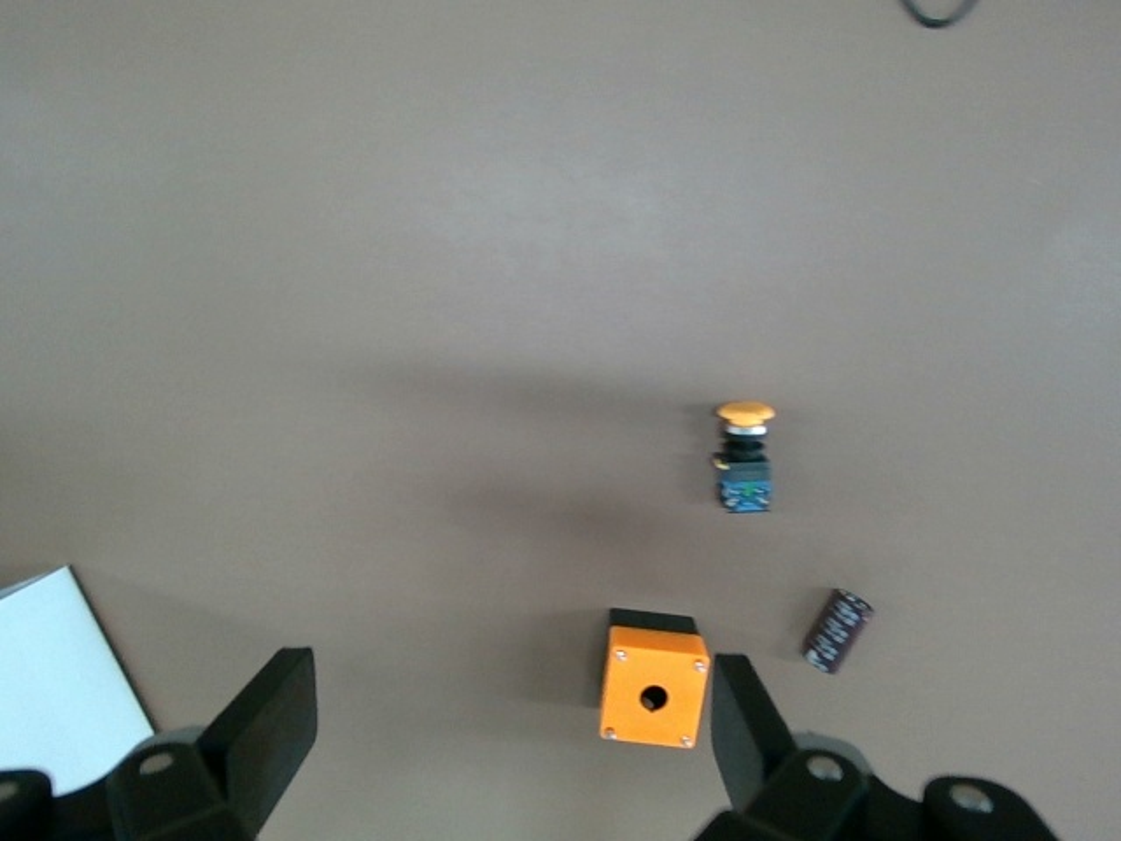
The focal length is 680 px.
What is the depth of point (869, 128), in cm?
47.9
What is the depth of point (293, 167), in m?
0.493
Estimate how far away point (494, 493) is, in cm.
53.9
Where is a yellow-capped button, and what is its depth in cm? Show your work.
Location: (745, 416)
Edges: (717, 414), (775, 414)
Size in pixels = 775 − 717 = 58 px
True size ≈ 4.1 cm
Distance from the camera = focal length × true size / size in pixels = 680 × 4.1 / 58 = 48.1 cm
